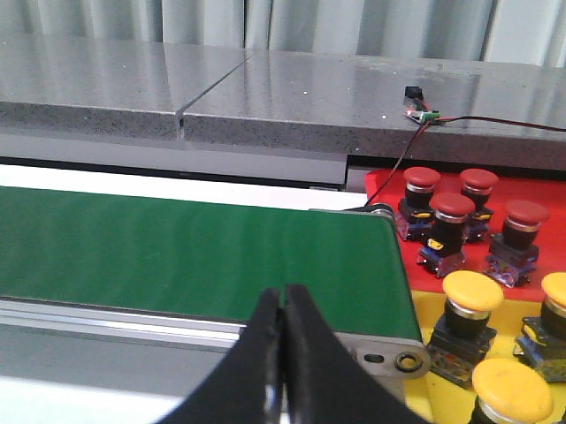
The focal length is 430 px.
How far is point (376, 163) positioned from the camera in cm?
57.7

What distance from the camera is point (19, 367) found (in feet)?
1.034

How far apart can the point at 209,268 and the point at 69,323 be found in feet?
0.309

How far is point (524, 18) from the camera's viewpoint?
1.026 meters

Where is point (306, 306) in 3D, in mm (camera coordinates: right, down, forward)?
(6, 24, 99)

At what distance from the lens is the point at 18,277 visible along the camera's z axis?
29.6 centimetres

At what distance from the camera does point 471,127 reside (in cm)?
55.2

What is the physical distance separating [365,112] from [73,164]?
1.389 feet

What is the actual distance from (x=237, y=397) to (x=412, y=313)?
23.7 centimetres

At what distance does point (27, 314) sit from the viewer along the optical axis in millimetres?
280

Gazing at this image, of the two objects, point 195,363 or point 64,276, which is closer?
point 64,276

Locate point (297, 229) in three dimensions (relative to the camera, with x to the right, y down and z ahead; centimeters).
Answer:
(1.5, 2.3, 36.8)

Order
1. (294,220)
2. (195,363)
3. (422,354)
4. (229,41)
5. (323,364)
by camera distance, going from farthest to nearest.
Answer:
(229,41), (294,220), (195,363), (422,354), (323,364)

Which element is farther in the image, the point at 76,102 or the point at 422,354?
the point at 76,102

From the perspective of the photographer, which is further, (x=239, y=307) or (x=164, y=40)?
(x=164, y=40)

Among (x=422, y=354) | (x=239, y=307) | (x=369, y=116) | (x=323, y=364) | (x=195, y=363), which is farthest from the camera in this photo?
(x=369, y=116)

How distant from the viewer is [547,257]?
46.5 centimetres

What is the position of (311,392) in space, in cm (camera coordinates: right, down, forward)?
(0.5, 3.0, 6.8)

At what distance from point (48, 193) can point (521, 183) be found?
548mm

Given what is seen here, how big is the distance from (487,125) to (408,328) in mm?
387

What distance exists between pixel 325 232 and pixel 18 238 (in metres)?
0.243

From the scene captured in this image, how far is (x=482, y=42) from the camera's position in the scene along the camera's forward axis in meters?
1.091

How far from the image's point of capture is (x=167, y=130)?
22.65 inches
